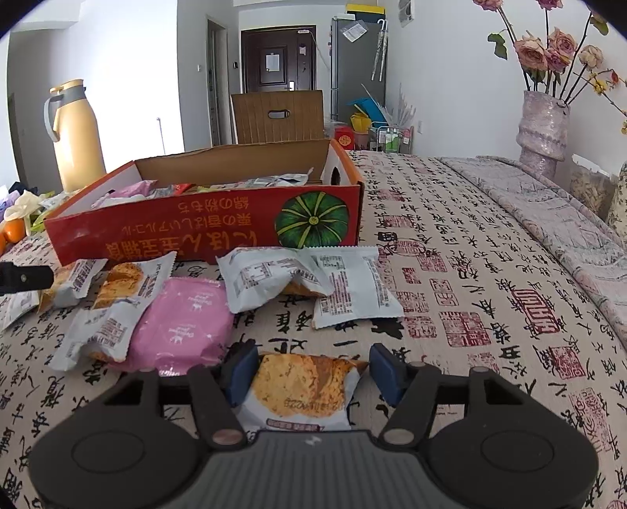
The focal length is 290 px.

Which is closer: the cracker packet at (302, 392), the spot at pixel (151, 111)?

The cracker packet at (302, 392)

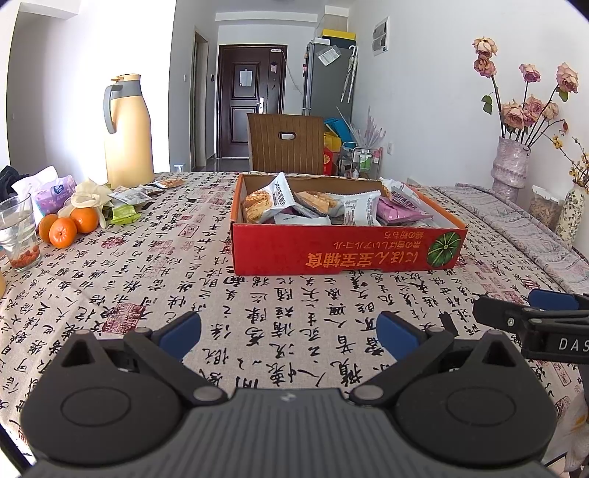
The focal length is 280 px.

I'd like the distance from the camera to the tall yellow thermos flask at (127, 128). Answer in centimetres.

54.9 cm

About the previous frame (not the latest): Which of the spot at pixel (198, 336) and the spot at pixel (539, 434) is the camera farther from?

The spot at pixel (198, 336)

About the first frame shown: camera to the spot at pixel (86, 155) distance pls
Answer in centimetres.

50.8 cm

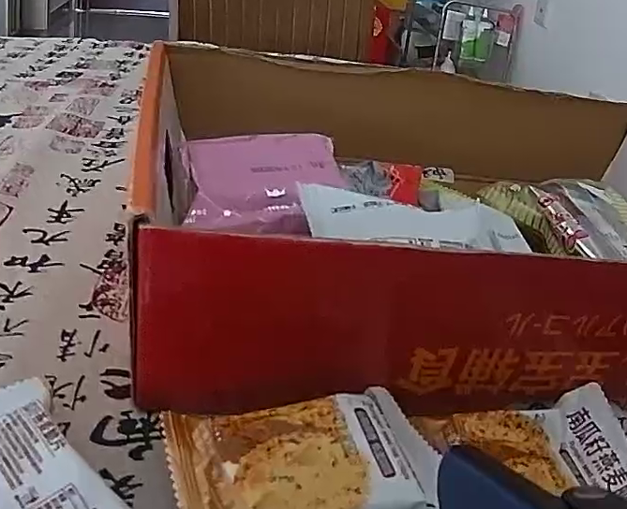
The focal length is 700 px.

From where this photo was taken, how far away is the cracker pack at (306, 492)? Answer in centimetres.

16.7 cm

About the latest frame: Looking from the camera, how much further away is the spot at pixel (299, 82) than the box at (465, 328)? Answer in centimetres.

17.8 cm

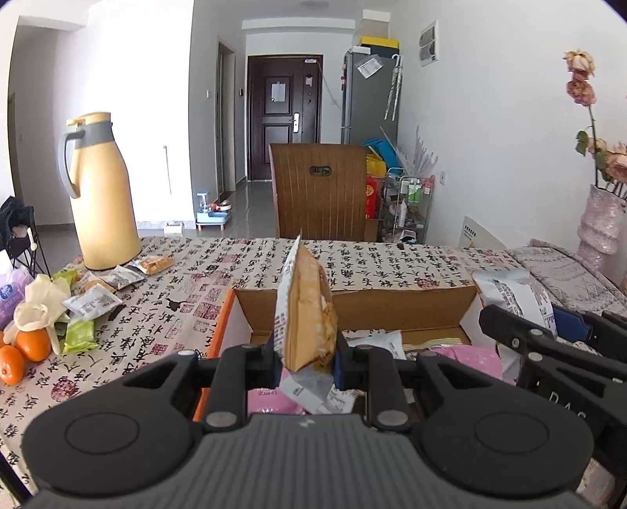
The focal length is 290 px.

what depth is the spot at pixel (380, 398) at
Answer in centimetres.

6.7 cm

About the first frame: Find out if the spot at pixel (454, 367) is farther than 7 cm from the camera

Yes

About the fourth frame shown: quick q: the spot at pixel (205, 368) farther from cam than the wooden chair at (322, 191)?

No

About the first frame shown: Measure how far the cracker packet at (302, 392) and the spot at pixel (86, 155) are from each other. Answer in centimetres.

77.9 cm

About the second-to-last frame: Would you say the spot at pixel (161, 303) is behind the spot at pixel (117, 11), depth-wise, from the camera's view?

No

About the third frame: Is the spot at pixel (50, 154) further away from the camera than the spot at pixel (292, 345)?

Yes

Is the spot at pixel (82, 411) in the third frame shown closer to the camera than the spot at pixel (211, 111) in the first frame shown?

Yes

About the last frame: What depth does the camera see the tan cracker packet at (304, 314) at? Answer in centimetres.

10.6 cm

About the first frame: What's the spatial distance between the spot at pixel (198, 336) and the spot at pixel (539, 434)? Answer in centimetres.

16.0 cm

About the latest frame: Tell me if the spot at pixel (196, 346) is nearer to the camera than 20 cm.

No

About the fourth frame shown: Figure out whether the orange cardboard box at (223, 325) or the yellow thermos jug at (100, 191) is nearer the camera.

The orange cardboard box

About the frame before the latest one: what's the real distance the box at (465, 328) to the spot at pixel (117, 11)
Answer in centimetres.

452.4 cm

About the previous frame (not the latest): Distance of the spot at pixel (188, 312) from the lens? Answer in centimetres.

19.5 cm

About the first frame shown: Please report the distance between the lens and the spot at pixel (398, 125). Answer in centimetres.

203.1 cm

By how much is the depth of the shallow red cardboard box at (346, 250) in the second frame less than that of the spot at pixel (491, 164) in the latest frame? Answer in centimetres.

82.2 cm

